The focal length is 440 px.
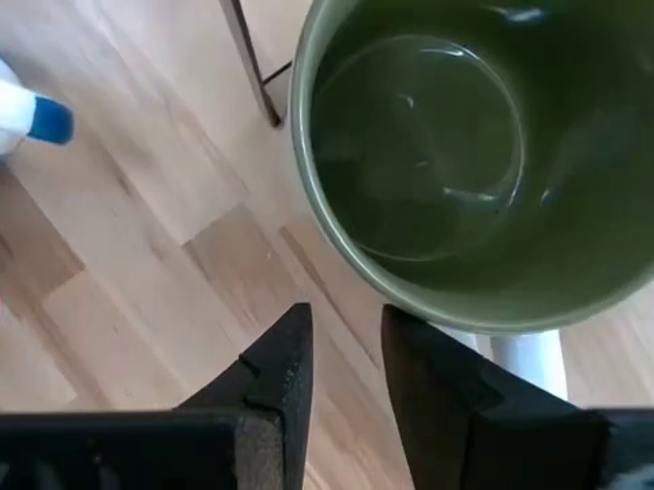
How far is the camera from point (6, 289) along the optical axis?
21.2cm

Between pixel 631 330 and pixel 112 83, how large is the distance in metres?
0.26

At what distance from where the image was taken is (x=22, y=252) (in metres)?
0.21

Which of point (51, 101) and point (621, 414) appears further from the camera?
point (51, 101)

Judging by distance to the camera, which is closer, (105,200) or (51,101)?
(51,101)

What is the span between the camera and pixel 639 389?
199 millimetres

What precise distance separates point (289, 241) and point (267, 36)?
0.331 ft

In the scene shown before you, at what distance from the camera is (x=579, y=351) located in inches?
7.67

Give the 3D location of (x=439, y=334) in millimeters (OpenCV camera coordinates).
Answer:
(22, 17, 86)

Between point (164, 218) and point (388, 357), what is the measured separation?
0.506ft

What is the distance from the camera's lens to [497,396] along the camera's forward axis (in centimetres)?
6.3

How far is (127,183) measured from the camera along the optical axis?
21.3 cm

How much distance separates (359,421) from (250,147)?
0.15 metres

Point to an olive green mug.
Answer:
[483, 150]

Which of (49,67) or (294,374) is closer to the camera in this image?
(294,374)

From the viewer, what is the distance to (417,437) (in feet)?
0.28

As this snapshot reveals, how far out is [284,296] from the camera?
0.739 ft

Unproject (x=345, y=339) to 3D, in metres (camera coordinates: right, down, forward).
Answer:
(0.009, 0.049, 0.230)
